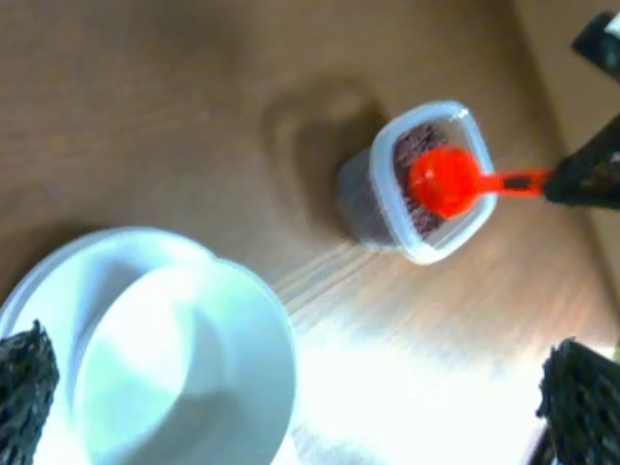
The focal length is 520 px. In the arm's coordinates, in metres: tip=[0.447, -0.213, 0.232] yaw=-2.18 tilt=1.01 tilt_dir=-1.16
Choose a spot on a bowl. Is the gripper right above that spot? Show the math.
Bowl: pixel (185, 386)
Spot straight below the gripper: (7, 365)
Gap right in the image ~ 0.084 m
Gap up in the image ~ -0.010 m
Image right, in the arm's axes = (cos(yaw), sin(yaw)) = (cos(-2.18), sin(-2.18)) = (-0.572, -0.820)
Image up, in the arm's axes = (-sin(yaw), cos(yaw)) = (0.820, -0.572)
Move = gap right * image right + gap up * image up = 0.084 * (-0.572, -0.820) + (-0.010) * (0.820, -0.572) = (-0.056, -0.063) m
New position = tip + move = (0.447, -0.213) + (-0.056, -0.063) = (0.391, -0.276) m
Length of the move = sqrt((-0.056)**2 + (-0.063)**2) = 0.084 m
Lined up (within 0.02 m)? 0.084 >= 0.02, so no
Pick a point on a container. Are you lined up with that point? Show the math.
Container: pixel (375, 201)
Spot straight below the gripper: (7, 365)
Gap right in the image ~ 0.230 m
Gap up in the image ~ 0.128 m
Image right, in the arm's axes = (cos(yaw), sin(yaw)) = (cos(-2.18), sin(-2.18)) = (-0.572, -0.820)
Image up, in the arm's axes = (-sin(yaw), cos(yaw)) = (0.820, -0.572)
Move = gap right * image right + gap up * image up = 0.230 * (-0.572, -0.820) + 0.128 * (0.820, -0.572) = (-0.027, -0.262) m
New position = tip + move = (0.447, -0.213) + (-0.027, -0.262) = (0.420, -0.475) m
Length of the move = sqrt((-0.027)**2 + (-0.262)**2) = 0.263 m
Lined up (within 0.02 m)? 0.263 >= 0.02, so no
